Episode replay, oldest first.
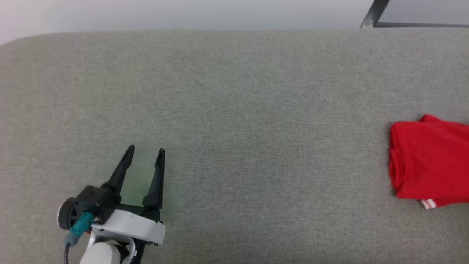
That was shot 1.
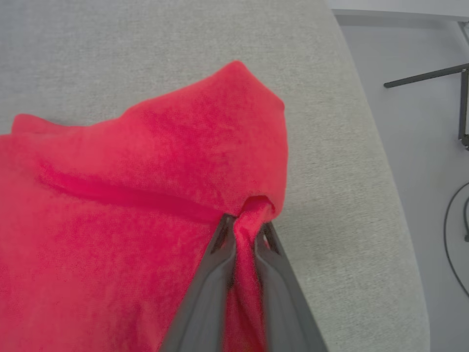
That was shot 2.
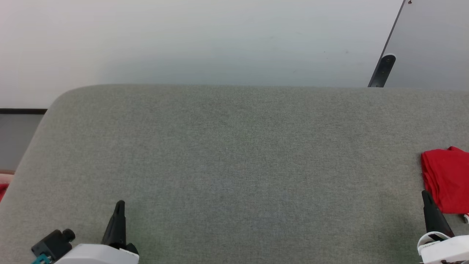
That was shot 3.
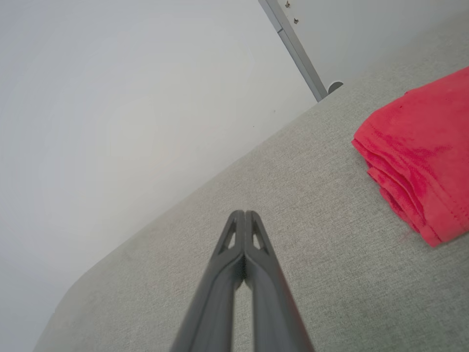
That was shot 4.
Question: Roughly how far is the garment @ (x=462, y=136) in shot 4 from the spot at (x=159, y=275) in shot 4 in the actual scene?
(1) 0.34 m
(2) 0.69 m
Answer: (1) 0.34 m

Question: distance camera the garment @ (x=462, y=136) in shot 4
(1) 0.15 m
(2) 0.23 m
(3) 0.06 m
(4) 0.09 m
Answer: (1) 0.15 m

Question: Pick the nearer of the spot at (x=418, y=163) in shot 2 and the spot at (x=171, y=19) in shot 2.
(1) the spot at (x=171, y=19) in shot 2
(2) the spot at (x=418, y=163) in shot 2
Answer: (1) the spot at (x=171, y=19) in shot 2

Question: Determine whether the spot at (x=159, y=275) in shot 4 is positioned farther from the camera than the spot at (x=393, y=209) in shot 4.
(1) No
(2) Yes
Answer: (2) Yes

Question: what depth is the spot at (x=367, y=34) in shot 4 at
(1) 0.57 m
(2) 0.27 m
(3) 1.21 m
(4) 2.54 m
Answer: (1) 0.57 m

